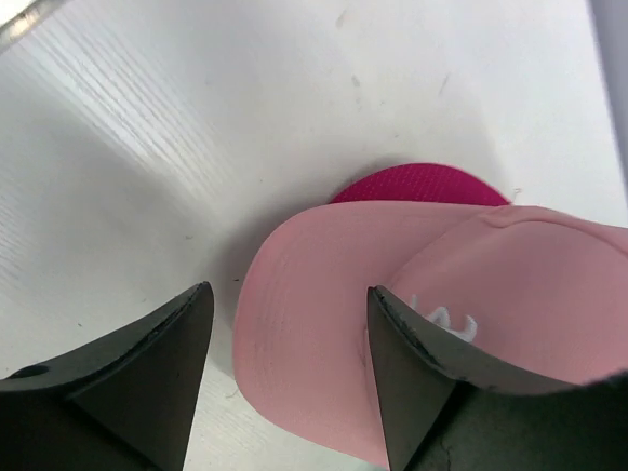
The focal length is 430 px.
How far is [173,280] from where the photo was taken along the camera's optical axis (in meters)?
0.275

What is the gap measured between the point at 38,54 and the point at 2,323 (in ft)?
0.478

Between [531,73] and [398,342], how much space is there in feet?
1.298

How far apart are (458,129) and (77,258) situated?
31.2 centimetres

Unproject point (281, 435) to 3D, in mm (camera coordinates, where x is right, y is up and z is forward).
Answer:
(-27, -170, 355)

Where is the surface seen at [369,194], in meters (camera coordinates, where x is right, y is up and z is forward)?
(0.039, 0.029, 0.307)

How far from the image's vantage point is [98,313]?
0.256 meters

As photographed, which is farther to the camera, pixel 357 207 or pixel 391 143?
pixel 391 143

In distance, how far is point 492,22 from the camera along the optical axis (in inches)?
14.20

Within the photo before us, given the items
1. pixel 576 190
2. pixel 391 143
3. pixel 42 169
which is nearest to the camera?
pixel 42 169

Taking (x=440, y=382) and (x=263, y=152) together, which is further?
(x=263, y=152)

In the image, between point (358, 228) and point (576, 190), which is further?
point (576, 190)

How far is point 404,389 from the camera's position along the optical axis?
3.65 inches

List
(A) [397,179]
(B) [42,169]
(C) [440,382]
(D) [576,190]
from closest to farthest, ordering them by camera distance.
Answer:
(C) [440,382] → (B) [42,169] → (A) [397,179] → (D) [576,190]

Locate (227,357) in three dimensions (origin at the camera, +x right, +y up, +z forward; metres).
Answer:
(-0.064, -0.089, 0.309)

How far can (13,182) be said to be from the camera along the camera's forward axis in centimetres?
21.7

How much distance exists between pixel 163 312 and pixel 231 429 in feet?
0.836

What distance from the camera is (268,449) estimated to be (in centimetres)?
35.3

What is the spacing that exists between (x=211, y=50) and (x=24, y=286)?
173mm

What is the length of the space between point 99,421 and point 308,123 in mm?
256

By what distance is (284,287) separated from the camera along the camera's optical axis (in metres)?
0.237

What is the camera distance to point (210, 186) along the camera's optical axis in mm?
272

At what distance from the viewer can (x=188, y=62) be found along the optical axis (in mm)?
247
